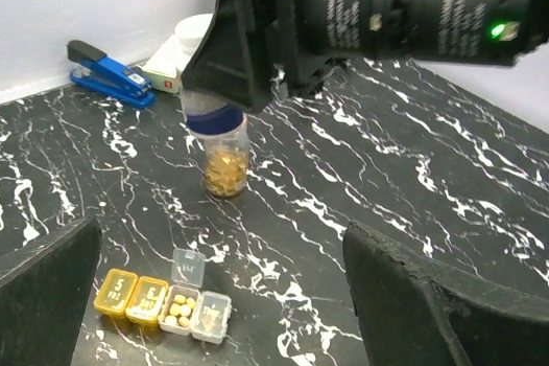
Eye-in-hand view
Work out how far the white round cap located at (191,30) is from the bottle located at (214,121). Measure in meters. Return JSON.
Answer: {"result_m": 0.072}
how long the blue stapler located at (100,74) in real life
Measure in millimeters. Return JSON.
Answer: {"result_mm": 148}
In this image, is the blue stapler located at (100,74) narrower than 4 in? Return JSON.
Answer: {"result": true}
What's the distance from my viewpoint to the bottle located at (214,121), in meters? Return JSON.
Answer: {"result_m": 0.329}
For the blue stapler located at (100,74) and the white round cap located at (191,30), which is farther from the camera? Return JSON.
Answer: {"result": "blue stapler"}
